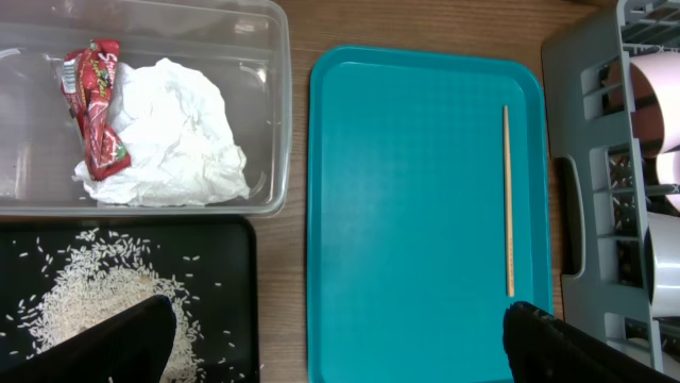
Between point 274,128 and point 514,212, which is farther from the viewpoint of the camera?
point 514,212

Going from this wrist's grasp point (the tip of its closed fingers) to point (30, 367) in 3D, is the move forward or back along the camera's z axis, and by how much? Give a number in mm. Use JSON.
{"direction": "back", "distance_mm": 38}

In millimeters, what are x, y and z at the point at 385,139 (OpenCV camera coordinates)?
(53, -64, 417)

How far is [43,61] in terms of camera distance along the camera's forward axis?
349mm

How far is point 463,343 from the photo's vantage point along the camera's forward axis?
1.356 feet

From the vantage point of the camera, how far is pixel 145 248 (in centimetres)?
35.5

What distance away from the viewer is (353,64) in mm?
417

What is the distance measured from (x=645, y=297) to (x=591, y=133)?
0.614ft

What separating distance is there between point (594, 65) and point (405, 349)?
1.308ft

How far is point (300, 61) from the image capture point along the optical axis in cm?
40.7

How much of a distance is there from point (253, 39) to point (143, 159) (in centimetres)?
16.5

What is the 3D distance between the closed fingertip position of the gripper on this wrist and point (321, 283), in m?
0.301

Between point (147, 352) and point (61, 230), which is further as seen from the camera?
point (61, 230)

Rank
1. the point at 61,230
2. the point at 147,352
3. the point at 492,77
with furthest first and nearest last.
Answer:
the point at 492,77 → the point at 61,230 → the point at 147,352

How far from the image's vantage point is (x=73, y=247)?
34.3 centimetres

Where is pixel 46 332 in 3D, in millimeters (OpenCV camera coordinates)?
(-286, 135, 331)

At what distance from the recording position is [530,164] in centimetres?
44.9

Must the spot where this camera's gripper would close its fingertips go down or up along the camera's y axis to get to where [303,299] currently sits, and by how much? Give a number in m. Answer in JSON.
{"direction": "down", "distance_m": 0.085}

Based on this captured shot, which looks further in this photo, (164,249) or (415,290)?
(415,290)

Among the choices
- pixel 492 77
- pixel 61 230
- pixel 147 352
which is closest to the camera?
pixel 147 352

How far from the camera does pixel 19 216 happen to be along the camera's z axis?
33.6cm

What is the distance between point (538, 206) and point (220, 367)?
1.384ft

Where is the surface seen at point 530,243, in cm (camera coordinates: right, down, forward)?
(24.4, 6.5, 44.2)

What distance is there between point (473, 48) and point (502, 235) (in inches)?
9.72

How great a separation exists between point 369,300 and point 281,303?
0.100 meters

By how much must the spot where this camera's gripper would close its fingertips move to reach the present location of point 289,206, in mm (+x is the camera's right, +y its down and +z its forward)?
(-57, -18, 295)

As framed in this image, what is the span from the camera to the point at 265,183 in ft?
1.253
